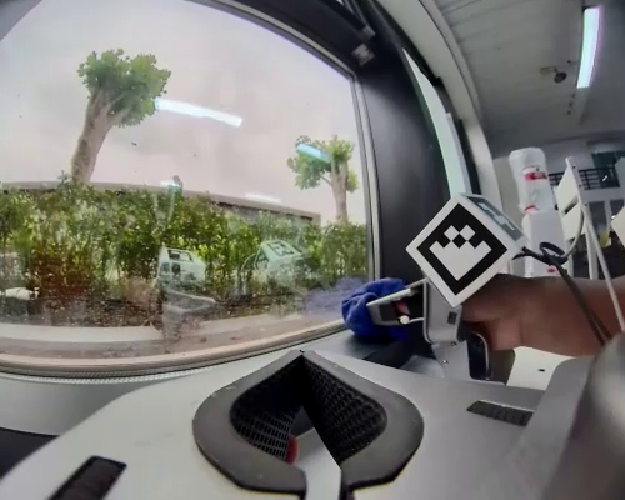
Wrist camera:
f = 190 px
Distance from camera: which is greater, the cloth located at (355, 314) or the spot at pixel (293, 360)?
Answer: The cloth located at (355, 314), I'd say.
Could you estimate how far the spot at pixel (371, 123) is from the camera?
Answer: Around 36 centimeters.
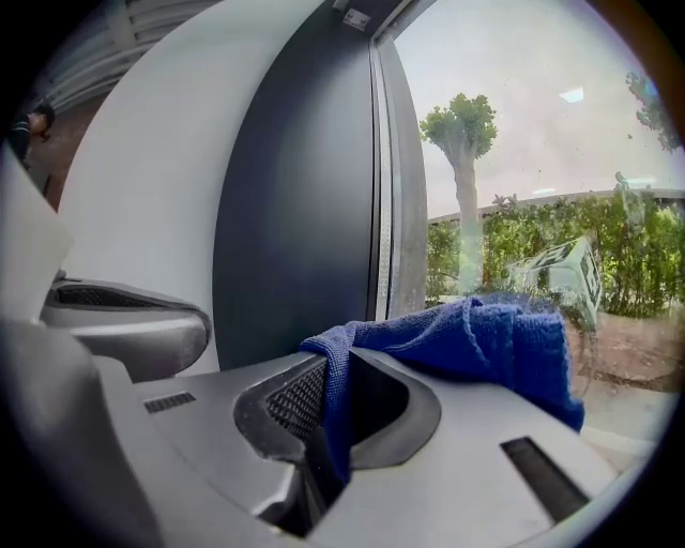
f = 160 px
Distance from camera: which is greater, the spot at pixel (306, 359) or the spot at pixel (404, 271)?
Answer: The spot at pixel (404, 271), I'd say.
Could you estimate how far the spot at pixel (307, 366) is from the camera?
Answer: Around 7 centimeters.
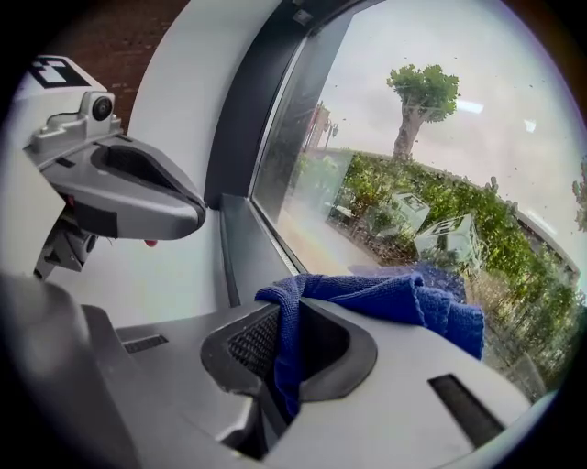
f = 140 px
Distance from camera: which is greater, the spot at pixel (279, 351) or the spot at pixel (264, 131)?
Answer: The spot at pixel (264, 131), I'd say.
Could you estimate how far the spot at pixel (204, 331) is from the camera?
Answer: Around 5 centimeters.
